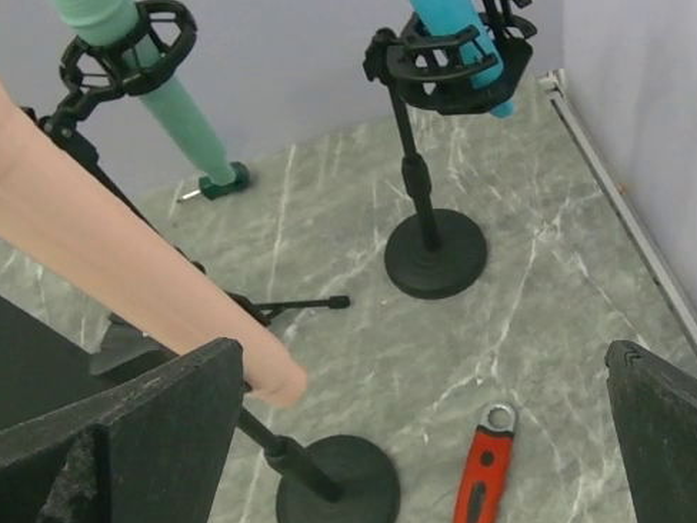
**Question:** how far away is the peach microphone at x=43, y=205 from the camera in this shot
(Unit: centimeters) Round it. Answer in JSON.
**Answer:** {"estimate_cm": 21}

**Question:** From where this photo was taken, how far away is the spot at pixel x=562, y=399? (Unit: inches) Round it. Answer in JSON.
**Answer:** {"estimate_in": 21}

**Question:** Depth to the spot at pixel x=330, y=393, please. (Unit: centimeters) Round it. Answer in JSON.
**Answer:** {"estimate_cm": 61}

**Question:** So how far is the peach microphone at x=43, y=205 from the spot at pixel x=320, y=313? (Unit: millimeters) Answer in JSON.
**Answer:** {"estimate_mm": 466}

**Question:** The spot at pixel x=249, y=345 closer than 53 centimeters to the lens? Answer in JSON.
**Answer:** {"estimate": true}

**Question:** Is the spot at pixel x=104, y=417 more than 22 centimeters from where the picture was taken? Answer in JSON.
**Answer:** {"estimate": false}

